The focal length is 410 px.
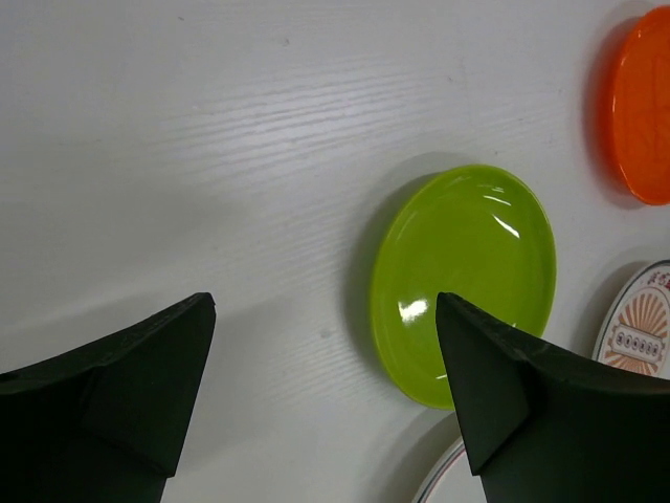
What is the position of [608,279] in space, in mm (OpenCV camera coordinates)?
(227, 18, 341)

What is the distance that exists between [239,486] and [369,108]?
211mm

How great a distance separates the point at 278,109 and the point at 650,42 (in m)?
0.306

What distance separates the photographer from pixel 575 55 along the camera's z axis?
28.7 centimetres

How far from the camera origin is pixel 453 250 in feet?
0.829

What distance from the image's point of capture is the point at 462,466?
11.18 inches

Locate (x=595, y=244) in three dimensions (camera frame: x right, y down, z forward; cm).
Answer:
(20.6, -1.0, 32.5)

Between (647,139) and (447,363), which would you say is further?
(647,139)

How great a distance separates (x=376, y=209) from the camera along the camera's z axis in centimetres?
22.9

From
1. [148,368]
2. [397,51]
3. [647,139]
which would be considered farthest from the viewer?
[647,139]

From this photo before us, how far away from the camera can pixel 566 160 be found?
0.297 m

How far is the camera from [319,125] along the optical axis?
207 millimetres

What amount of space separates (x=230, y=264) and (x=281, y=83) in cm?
9.0

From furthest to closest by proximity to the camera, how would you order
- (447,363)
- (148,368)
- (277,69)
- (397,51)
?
(397,51) → (277,69) → (447,363) → (148,368)

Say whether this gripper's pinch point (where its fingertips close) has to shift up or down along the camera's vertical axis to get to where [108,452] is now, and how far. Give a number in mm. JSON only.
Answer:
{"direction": "down", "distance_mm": 23}

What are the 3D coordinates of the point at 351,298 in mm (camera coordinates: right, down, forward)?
(7, 23, 229)

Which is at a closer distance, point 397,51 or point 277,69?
point 277,69

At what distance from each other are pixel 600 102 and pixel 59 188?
35.1 centimetres

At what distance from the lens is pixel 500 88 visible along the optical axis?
0.259 m

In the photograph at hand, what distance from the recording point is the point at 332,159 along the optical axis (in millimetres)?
213

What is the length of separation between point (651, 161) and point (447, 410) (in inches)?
10.79

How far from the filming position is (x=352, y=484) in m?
0.245

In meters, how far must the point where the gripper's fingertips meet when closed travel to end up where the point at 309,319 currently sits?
0.072

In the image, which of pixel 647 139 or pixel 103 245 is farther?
pixel 647 139

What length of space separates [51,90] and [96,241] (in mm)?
60

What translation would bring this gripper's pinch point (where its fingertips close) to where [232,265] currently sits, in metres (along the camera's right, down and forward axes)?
(-0.045, -0.012, 0.047)

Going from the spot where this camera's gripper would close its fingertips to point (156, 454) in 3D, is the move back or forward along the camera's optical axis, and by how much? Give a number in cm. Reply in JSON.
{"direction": "back", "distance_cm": 4.6}
